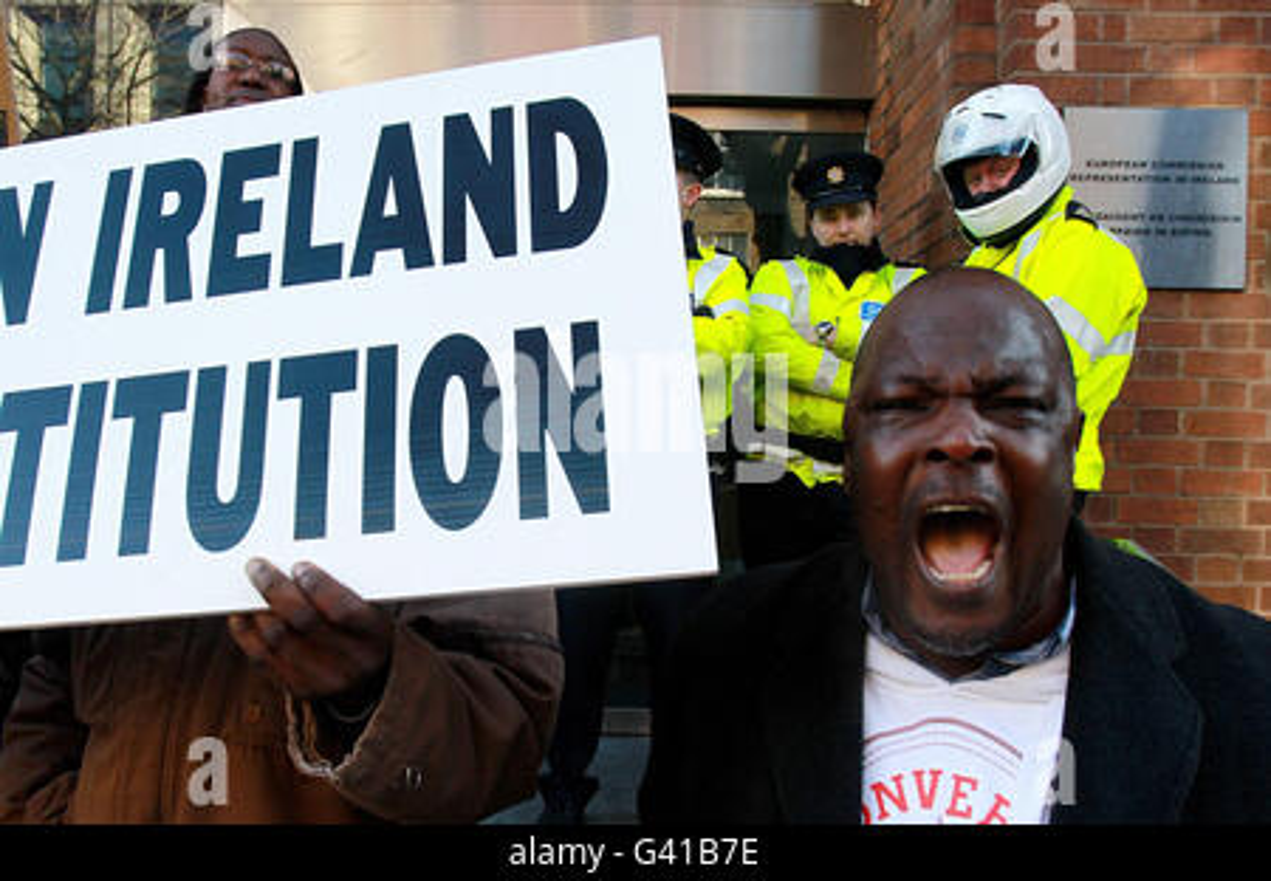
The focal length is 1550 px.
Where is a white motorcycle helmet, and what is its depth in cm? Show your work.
Position in the image: (1004, 136)
Opposite edges: (992, 244), (1015, 86)
Apparent size = √((1015 − 992)² + (244 − 86)²) = 160 px
True size ≈ 35.5 cm
Depth = focal length × true size / apparent size = 1550 × 35.5 / 160 = 343.9 cm
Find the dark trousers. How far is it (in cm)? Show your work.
Position in the image: (597, 653)
Opposite edges: (549, 777), (651, 583)
Apparent size = √((651 − 549)² + (777 − 583)²) = 219 px
True size ≈ 53.4 cm
Depth = focal length × true size / apparent size = 1550 × 53.4 / 219 = 377.9 cm
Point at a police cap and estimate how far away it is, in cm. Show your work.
Position in the image: (840, 179)
Opposite edges: (792, 184), (882, 170)
Apparent size = √((882 − 792)² + (184 − 170)²) = 91 px
True size ≈ 23.9 cm
Depth = focal length × true size / apparent size = 1550 × 23.9 / 91 = 407.1 cm
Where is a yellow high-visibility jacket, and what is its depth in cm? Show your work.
Position in the image: (1080, 309)
Opposite edges: (1060, 193), (1102, 481)
Apparent size = √((1102 − 1060)² + (481 − 193)²) = 291 px
True size ≈ 60.6 cm
Depth = focal length × true size / apparent size = 1550 × 60.6 / 291 = 322.8 cm
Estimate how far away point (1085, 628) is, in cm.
227.9
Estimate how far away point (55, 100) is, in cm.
527.0
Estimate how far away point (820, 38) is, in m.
5.18
